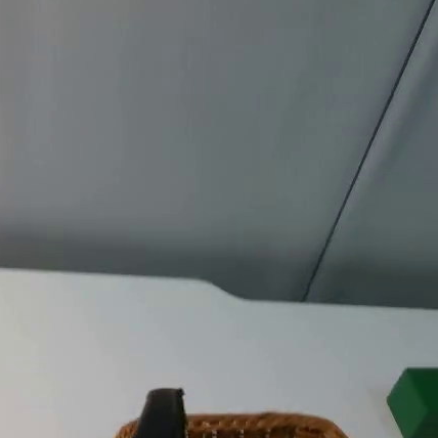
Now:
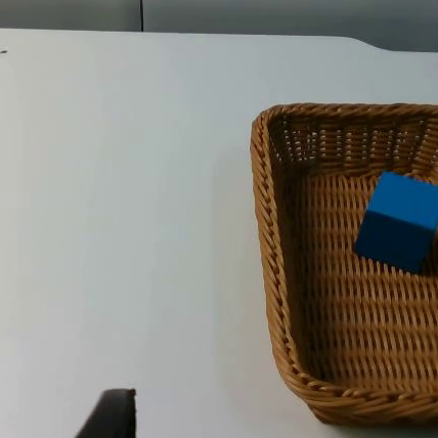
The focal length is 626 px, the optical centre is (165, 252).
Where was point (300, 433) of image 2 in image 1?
out of view
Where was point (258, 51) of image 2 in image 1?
[112, 298]
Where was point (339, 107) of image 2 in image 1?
[203, 421]
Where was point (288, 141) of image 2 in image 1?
out of view
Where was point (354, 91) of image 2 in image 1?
[213, 356]
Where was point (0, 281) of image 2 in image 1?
out of view
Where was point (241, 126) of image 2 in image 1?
[93, 408]
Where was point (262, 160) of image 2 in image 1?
out of view
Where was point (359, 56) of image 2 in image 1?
[215, 308]
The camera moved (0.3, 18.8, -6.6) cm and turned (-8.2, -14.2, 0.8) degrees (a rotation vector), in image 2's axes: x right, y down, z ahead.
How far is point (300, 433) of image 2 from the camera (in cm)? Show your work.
Match in image 1: out of view, so can't triangulate
Estimated depth ≈ 42.3 cm
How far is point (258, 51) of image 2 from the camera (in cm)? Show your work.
Match in image 1: (112, 298)
Lens distortion: small
Without the rotation = (112, 298) rotated by (8.2, 14.2, -0.8) degrees = (268, 207)
Parallax in y = 207 - 51 = 156 px
Pixels from centre = 207 - 252 = -45 px
Depth = (focal length · move down - pixels from centre · move ahead) / parallax = (626 · 18.8 - (-45) · (-6.6)) / 156 = (11768.8 - 297) / 156 = 11471.8 / 156 = 73.5 cm
